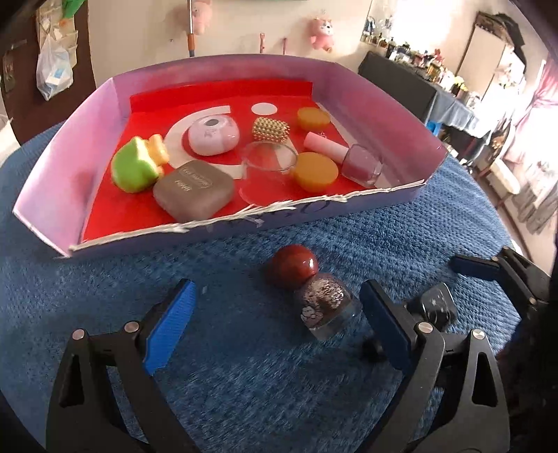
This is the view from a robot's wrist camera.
Which is closer to the camera if you compare the pink polish bottle at pixel 361,164 and the grey case at pixel 194,190? grey case
Which one is closer to the lens, the green frog toy at pixel 134,167 or the pink round case at pixel 213,134, in this image? green frog toy
which is deeper the round red cap at pixel 294,265 or the point at 410,216 point at 410,216
If I drew a straight line from the pink round case at pixel 213,134 to the green frog toy at pixel 134,167, how long would it be? Give it in cm. Number only. 7.2
Can you tell how far the point at 120,258 is from the camera? Give it in cm. Number only. 11.5
